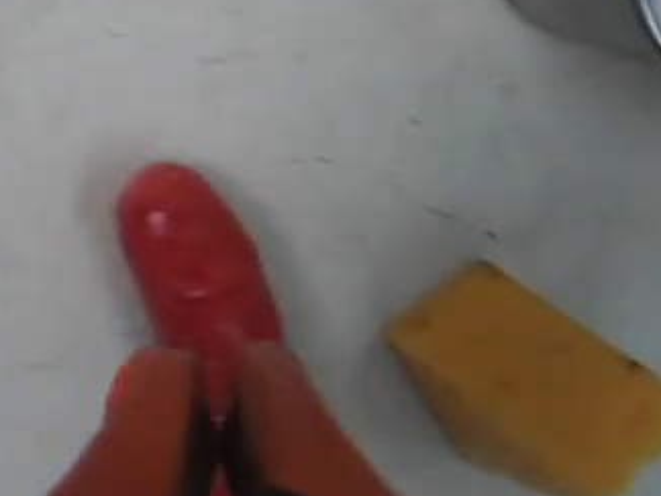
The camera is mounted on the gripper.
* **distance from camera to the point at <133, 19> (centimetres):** 21.5
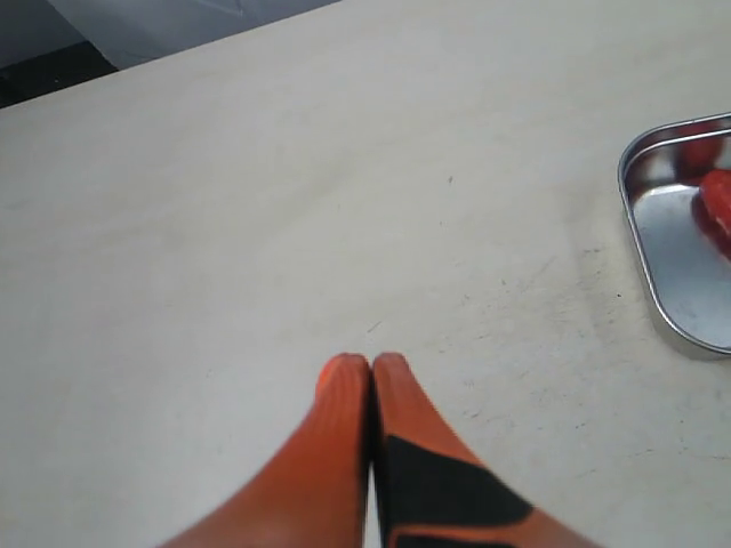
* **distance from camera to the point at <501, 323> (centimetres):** 39.9
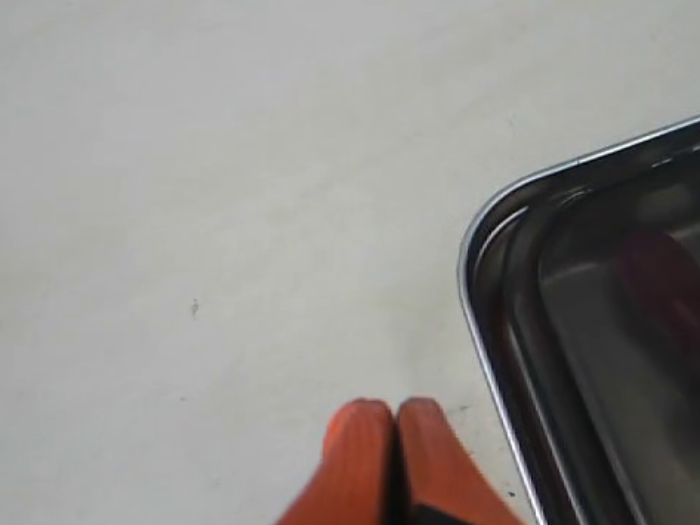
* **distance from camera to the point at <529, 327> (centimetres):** 20.9
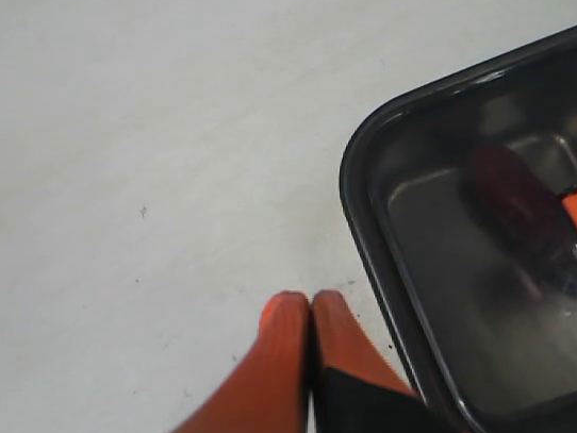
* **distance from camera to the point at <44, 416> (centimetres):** 26.8
